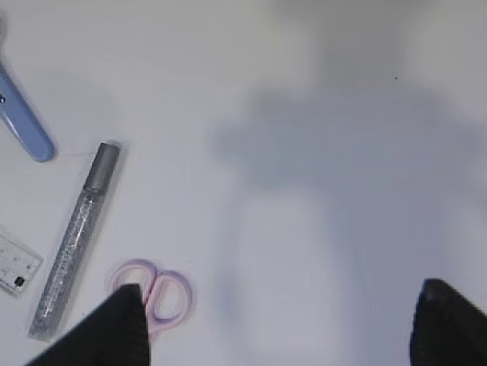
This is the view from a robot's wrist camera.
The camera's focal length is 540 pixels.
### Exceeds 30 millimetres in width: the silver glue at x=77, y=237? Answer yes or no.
No.

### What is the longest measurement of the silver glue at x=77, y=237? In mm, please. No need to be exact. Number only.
132

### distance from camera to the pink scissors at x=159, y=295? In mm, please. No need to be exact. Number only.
345

